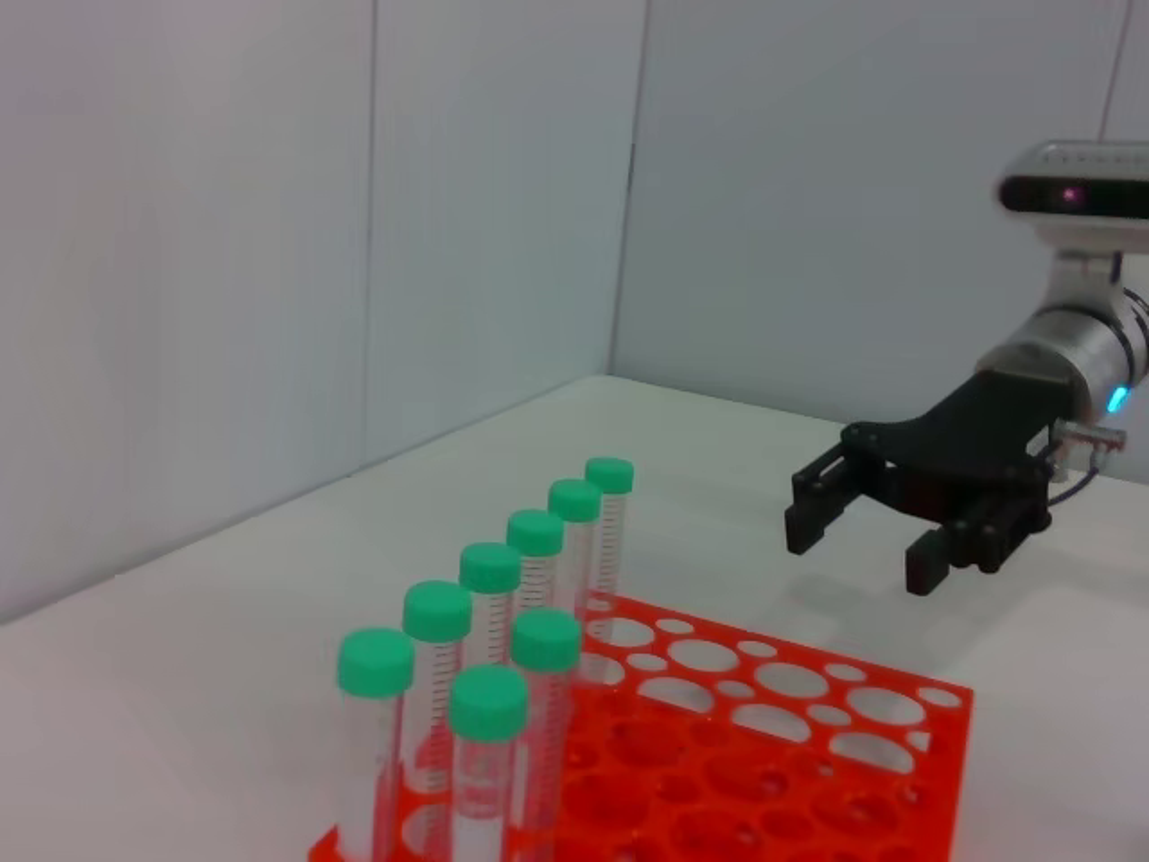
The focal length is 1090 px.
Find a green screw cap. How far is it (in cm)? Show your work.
Position in the image: (489, 695)
Edge pixels: (449, 703), (526, 703)
Apparent size = 526 − 449 = 77 px
Physical size ≈ 2.0 cm
Distance = focal length × physical size / apparent size = 1090 × 2.0 / 77 = 28.3 cm
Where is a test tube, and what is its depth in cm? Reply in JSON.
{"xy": [377, 656], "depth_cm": 30.1}
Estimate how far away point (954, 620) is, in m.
0.617
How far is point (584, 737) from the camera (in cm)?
38.7
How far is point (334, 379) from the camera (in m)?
0.707
